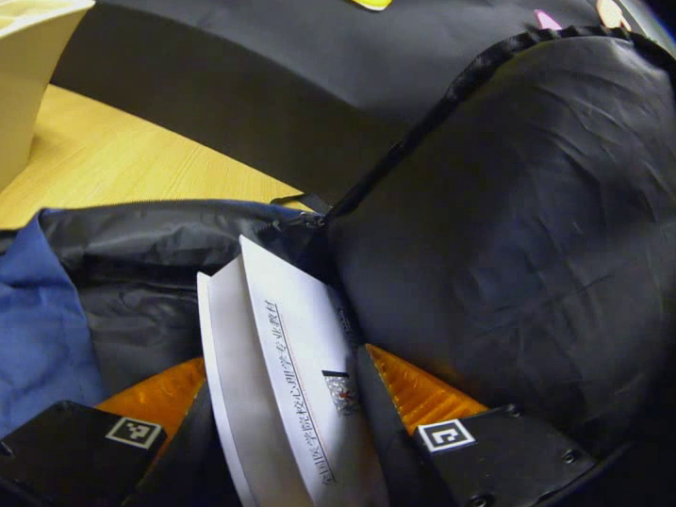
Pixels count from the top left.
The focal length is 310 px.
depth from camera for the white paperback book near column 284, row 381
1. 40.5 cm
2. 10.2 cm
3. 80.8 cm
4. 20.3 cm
2.
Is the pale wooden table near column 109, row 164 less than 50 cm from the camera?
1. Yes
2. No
1.
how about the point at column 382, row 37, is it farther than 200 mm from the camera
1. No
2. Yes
2.
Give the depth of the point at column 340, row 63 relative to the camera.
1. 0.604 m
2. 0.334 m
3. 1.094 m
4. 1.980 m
2.
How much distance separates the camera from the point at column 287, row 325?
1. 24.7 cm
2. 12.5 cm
2.
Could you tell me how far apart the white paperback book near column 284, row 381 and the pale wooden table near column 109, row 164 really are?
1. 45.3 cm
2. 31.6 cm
2.
